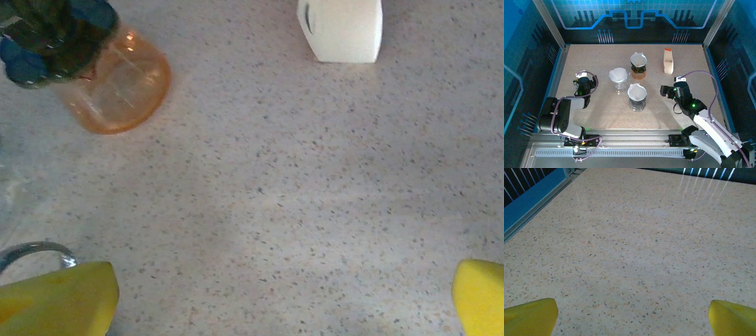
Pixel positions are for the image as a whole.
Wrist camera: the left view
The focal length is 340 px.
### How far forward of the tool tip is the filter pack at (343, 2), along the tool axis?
9 inches from the fingertips.

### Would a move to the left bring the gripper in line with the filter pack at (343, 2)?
no

